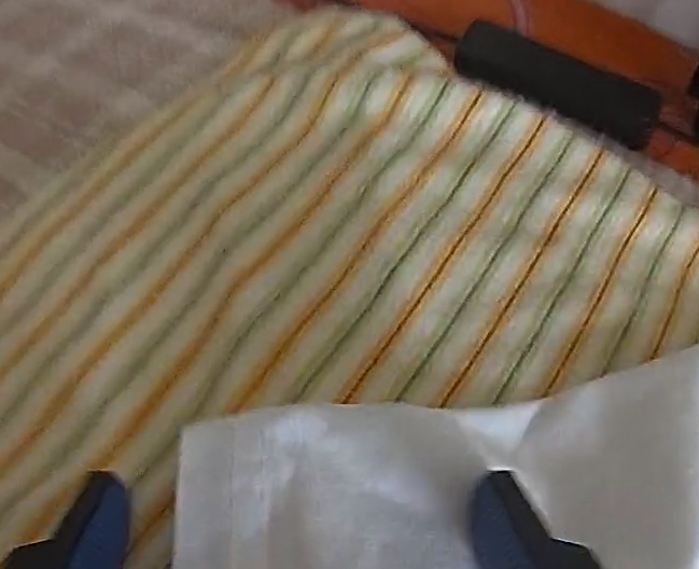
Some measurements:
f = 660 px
how far the point at 316,522 from the spot at 219,551
Answer:
around 17 mm
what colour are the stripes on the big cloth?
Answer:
Orange and green
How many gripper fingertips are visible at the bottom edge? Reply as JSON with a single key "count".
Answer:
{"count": 2}
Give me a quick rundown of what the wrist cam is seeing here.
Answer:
A striped cloth is spread across most of the view, with a plain white piece of fabric lying over it at the bottom right. Behind it there's an orange-brown object with a black cylindrical part at the top right, and a pale, faintly patterned surface at the top left. The gripper's two fingertips poke in at the bottom edge.
